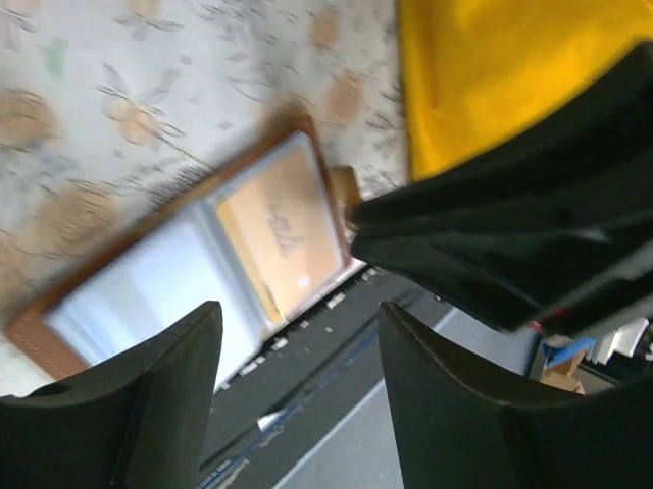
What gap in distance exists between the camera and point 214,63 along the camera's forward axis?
6.98 inches

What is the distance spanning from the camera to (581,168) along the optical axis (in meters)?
0.16

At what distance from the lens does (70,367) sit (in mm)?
171

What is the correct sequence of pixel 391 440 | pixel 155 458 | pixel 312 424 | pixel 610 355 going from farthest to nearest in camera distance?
pixel 610 355 → pixel 391 440 → pixel 312 424 → pixel 155 458

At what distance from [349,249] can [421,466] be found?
101 mm

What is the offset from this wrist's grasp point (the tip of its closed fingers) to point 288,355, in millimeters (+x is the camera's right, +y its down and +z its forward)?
(-16, 50, 129)

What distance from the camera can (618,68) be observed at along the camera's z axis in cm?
15.0

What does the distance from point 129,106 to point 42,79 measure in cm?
2.9

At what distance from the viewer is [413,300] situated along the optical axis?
14.68 inches

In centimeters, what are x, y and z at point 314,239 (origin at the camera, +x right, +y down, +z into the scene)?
(-0.7, -0.2, 24.1)

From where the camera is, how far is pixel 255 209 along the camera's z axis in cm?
20.5

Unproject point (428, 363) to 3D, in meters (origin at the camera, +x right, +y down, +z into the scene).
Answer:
(0.021, 0.025, 0.091)

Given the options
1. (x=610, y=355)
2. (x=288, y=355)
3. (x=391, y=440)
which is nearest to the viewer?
(x=288, y=355)

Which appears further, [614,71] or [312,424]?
[312,424]

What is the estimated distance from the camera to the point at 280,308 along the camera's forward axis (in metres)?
0.24

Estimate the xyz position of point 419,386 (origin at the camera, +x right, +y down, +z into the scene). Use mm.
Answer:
(20, 31, 96)

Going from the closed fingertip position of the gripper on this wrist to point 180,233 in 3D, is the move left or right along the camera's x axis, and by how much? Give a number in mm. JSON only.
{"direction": "left", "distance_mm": 52}

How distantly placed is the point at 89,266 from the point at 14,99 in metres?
0.06

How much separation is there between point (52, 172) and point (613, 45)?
0.850 ft

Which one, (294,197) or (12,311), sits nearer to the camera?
(12,311)

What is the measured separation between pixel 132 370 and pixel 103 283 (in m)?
0.09

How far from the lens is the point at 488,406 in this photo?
0.201ft

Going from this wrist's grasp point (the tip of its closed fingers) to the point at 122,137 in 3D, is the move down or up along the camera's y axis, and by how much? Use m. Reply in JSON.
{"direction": "up", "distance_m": 0.061}

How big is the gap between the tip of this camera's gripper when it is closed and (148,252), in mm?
68

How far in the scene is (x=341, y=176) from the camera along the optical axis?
24.7cm

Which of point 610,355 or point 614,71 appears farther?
point 610,355

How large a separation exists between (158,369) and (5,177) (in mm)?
101
